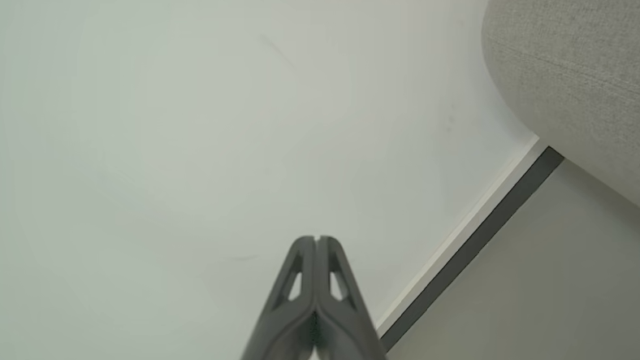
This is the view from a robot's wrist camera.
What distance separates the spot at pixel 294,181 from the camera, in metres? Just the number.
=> 0.606
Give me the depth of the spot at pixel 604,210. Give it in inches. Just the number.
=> 21.2
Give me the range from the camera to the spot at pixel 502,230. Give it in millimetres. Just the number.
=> 686
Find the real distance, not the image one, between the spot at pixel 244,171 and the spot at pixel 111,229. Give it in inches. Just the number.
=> 9.1
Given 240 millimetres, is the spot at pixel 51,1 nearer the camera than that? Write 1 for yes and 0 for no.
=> 0
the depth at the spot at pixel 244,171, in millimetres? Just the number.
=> 588
